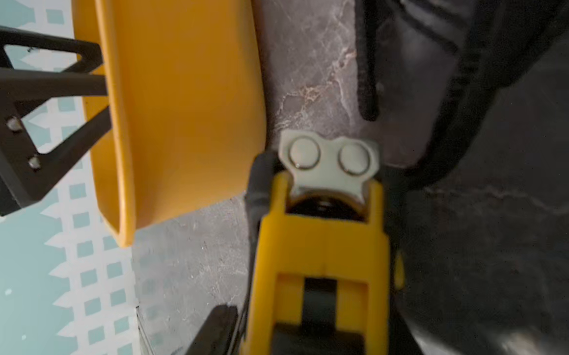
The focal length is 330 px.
What is the depth separation between the surface at x=254, y=304 and the surface at x=79, y=152, the farther of the two? A rough figure will do. Answer in a sentence.

The surface at x=79, y=152 sits 14 centimetres further back.

What depth does the camera see the surface at x=451, y=345 at? A rough figure will do. Tell me briefly.

Close to 9 centimetres.

How far is the surface at x=377, y=178 from the surface at x=413, y=104? A rough figure will do. Answer in a sentence.

I get 3 centimetres.

What distance is the surface at x=413, y=104 from the camera at? A rough figure will do. Tell me briefly.

Looks like 9 centimetres.

Let me check the distance from the surface at x=286, y=279 to the surface at x=498, y=331. A rough figure will do. Tell me briefly.

Straight line: 5 centimetres.

